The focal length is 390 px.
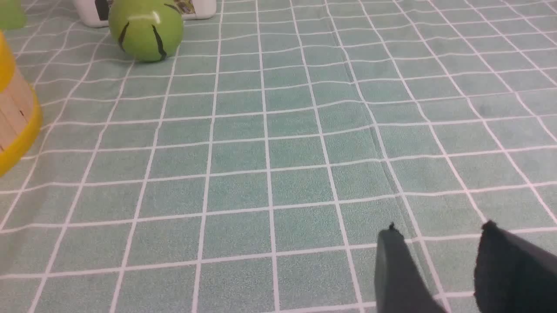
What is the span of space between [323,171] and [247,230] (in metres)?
0.079

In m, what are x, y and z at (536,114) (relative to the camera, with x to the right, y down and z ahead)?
(0.228, -0.040, 0.351)

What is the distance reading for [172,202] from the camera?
293 mm

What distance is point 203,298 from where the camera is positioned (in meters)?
0.236

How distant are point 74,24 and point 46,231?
36.0 centimetres

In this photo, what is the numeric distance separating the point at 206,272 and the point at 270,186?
82 millimetres

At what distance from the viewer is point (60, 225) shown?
28.2 centimetres

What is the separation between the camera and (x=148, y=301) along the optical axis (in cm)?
23.7

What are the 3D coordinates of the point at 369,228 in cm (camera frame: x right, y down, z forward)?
(6.1, 4.7, 26.8)

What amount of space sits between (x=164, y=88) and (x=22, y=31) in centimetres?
26.5

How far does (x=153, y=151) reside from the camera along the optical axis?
33.6 cm

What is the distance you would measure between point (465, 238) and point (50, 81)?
0.427 m

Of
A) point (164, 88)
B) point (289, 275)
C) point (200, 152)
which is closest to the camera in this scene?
point (289, 275)

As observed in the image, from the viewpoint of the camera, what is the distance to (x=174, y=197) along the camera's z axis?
0.972 feet

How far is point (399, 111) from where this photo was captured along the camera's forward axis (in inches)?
14.29

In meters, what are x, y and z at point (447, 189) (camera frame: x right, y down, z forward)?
(0.124, 0.022, 0.292)

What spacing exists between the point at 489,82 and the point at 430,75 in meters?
0.056

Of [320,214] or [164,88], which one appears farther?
[164,88]

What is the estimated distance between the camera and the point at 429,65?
420mm

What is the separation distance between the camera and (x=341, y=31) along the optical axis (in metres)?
0.484

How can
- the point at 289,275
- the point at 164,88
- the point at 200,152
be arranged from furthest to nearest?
the point at 164,88 > the point at 200,152 > the point at 289,275

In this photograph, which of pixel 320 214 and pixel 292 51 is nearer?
pixel 320 214

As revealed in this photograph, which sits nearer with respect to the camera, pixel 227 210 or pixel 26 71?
pixel 227 210
